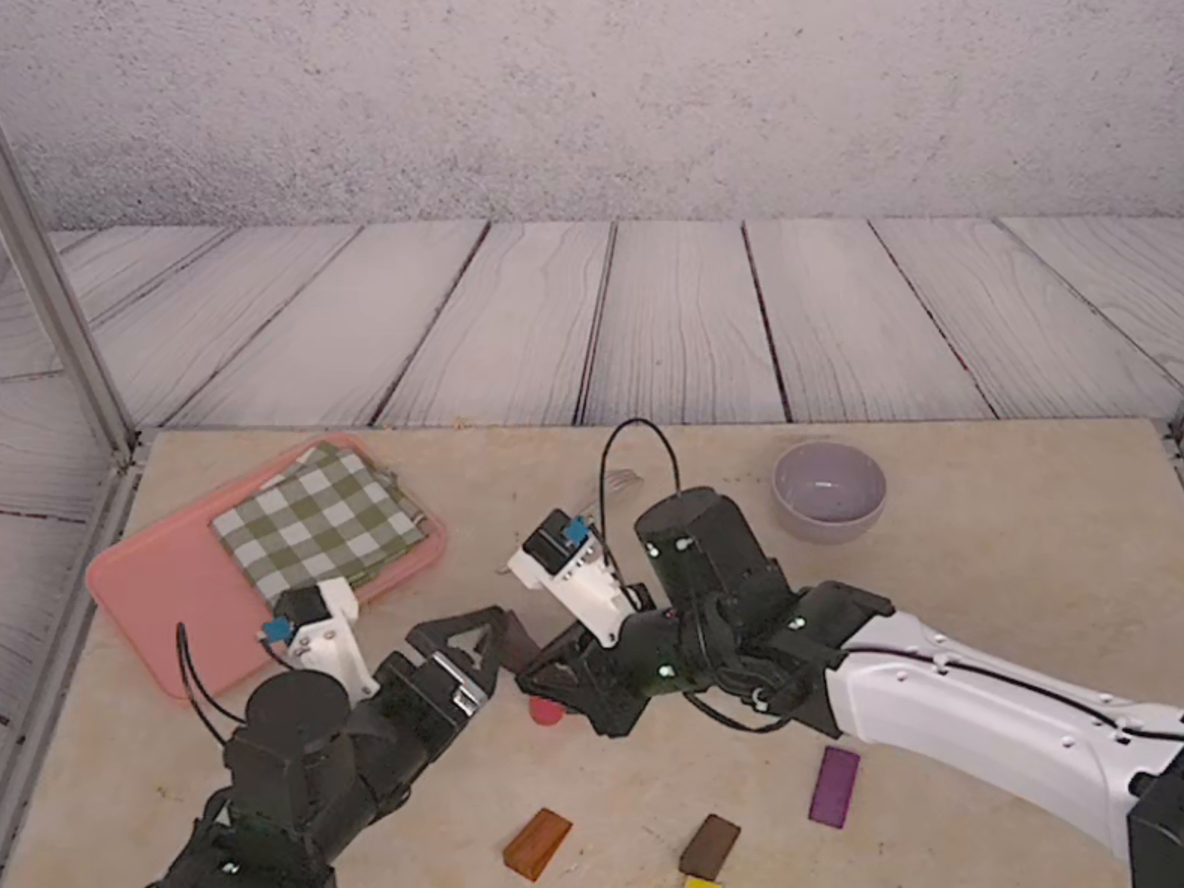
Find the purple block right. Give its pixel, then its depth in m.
(839, 773), 0.959 m
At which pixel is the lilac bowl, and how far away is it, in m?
(830, 493), 1.137 m
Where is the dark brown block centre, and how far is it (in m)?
(712, 839), 0.929 m
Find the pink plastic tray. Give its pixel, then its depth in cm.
(178, 589), 113.5 cm
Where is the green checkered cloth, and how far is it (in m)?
(329, 511), 1.156 m
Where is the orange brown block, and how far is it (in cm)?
(532, 852), 91.1 cm
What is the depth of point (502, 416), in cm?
126.3
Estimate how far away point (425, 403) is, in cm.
125.4
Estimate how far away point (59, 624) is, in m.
1.135
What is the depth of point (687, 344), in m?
1.193
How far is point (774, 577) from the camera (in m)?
0.696
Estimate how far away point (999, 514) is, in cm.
118.4
